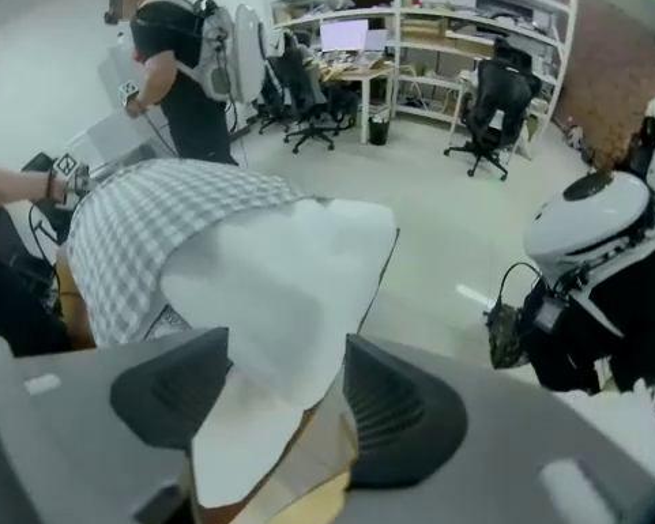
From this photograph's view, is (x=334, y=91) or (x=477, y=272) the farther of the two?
(x=334, y=91)

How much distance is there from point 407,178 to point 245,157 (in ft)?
6.144

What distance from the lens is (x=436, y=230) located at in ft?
3.926

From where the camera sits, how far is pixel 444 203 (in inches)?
51.48

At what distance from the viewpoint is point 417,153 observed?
5.623 feet

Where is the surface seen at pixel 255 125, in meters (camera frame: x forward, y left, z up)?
(2.165, 0.893, 1.758)

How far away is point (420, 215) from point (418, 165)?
24.62 inches

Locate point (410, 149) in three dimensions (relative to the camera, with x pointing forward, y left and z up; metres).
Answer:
(1.767, -0.840, 1.058)

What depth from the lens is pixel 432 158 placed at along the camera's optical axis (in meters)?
1.621

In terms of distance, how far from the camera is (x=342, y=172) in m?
1.728

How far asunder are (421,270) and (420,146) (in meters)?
1.414

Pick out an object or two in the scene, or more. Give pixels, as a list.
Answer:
- pillow (277, 279)

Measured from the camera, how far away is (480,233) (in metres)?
1.121

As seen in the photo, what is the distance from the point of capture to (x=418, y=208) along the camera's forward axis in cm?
132.2

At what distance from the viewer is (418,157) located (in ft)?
5.470

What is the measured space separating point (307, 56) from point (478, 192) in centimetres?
163.7
